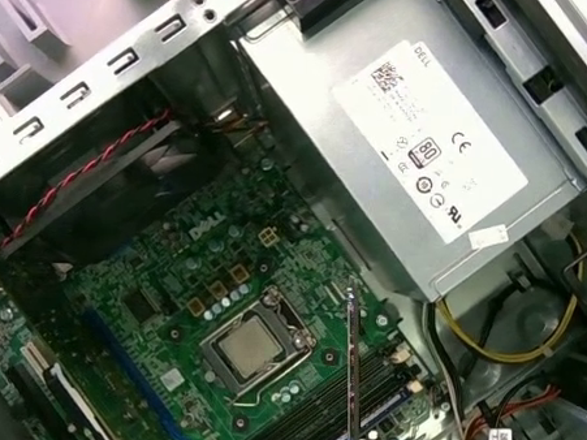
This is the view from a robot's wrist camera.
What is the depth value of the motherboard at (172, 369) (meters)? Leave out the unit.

0.349

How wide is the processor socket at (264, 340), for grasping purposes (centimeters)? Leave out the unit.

6.6

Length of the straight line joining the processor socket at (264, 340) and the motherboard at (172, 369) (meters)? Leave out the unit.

0.066

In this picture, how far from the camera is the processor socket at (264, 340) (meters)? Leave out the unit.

0.344

